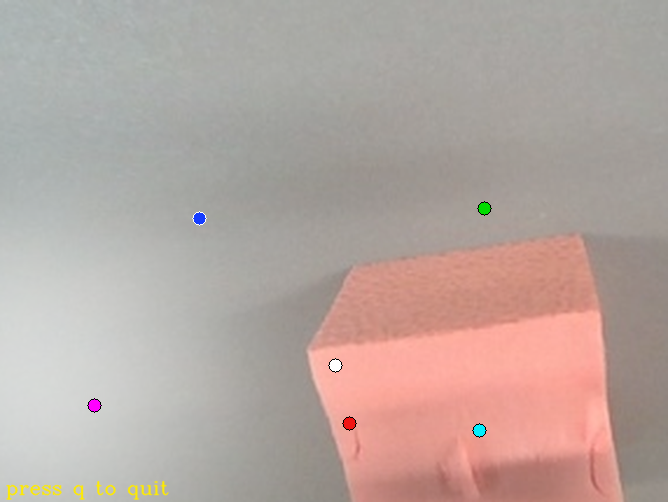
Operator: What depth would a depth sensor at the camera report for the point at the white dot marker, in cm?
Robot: about 17.6 centimeters
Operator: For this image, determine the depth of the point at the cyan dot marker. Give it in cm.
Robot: about 17.3 centimeters
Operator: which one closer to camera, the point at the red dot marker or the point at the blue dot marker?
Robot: the point at the red dot marker
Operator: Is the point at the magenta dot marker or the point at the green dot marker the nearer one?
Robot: the point at the green dot marker
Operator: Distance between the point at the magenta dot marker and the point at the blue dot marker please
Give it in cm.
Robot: about 6.2 centimeters
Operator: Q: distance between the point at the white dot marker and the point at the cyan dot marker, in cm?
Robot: about 3.0 centimeters
